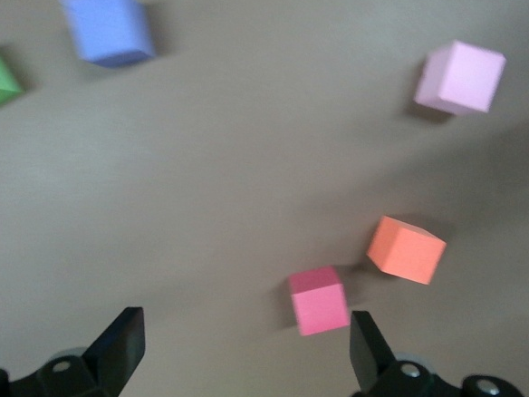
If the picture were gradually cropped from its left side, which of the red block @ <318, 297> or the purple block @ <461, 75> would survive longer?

the purple block

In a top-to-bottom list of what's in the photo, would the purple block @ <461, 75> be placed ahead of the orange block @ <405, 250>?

yes

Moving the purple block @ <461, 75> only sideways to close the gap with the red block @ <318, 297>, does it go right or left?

left

